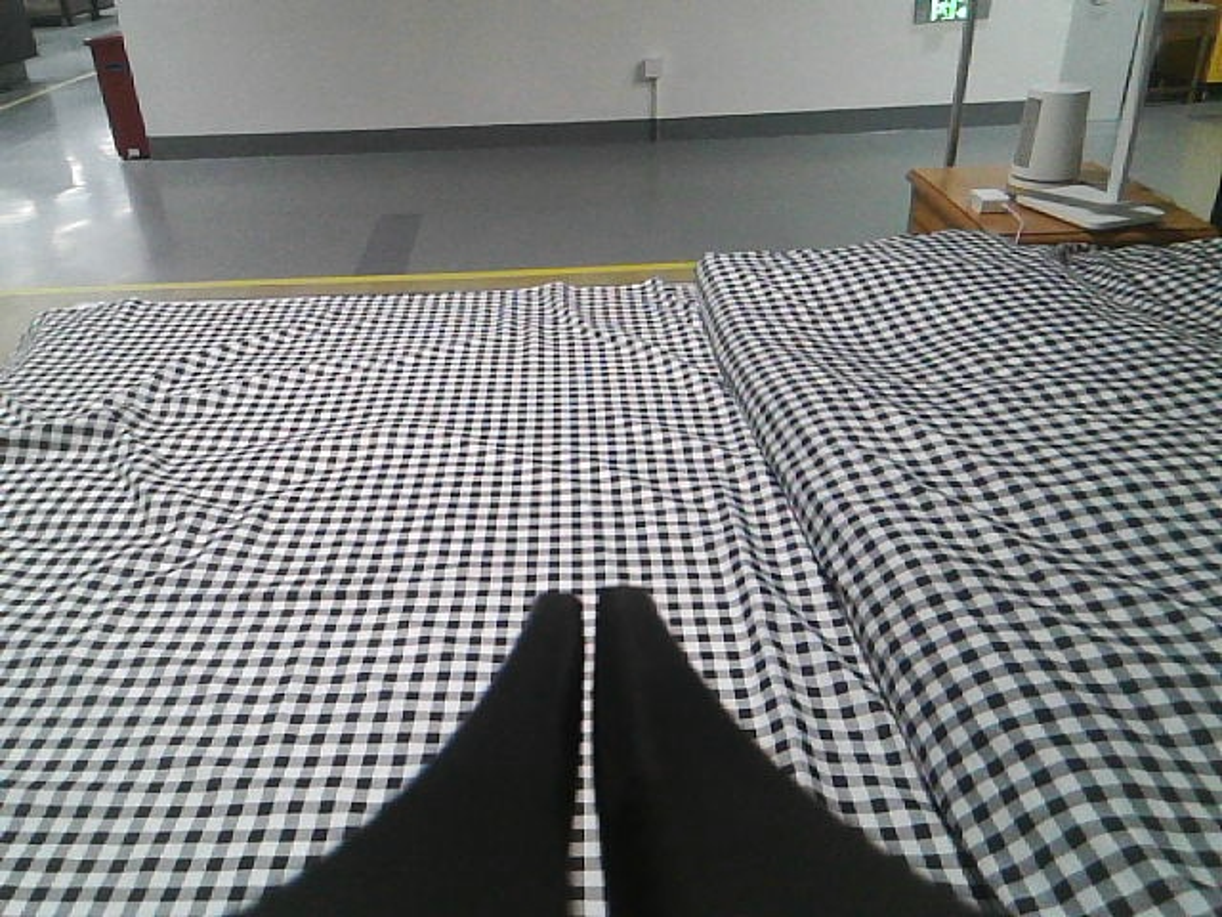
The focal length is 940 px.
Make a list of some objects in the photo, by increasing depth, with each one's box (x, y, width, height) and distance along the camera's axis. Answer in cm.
- black white checkered tablecloth: [697, 233, 525, 682]; 85.9 cm
- black white checkered tablecloth: [0, 283, 970, 632]; 89.2 cm
- white cylindrical container: [1012, 84, 78, 97]; 185.7 cm

